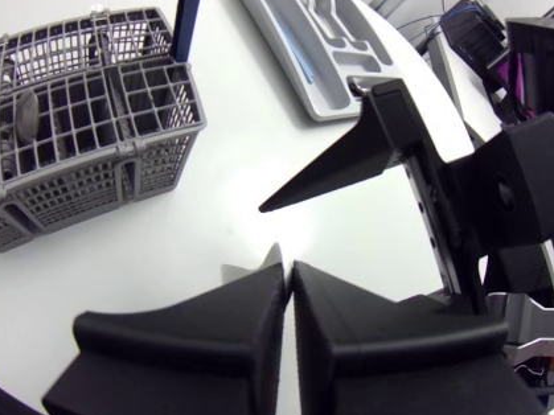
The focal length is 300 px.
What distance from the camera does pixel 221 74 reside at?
37.9 centimetres

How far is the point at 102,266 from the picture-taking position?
0.800 ft

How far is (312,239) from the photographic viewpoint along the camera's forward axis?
0.354 meters

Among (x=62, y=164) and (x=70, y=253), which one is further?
(x=70, y=253)

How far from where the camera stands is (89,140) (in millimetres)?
168

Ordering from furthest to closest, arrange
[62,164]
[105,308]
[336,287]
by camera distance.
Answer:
[105,308]
[62,164]
[336,287]

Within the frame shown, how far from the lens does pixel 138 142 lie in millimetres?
174

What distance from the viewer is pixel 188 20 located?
17.3 centimetres

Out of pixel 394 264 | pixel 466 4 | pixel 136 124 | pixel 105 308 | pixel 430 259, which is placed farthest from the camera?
pixel 466 4

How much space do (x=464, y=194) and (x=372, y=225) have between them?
0.285 metres

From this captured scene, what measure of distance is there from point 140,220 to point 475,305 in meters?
0.283

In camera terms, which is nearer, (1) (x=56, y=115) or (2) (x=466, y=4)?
(1) (x=56, y=115)

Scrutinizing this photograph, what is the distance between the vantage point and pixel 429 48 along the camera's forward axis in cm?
111.6

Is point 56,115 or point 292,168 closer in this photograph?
point 56,115

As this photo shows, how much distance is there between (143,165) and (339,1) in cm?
62.3

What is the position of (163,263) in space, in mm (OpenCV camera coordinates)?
(-110, 55, 272)

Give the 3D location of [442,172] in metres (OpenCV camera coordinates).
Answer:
(0.082, -0.017, 0.133)

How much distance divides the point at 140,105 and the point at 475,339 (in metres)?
0.228

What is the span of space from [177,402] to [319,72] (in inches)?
19.51

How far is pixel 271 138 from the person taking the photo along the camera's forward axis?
37.9 centimetres

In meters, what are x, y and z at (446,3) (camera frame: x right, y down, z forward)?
(0.821, -0.996, 1.040)

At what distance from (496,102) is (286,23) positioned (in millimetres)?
1079

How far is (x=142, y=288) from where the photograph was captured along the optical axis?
254 mm
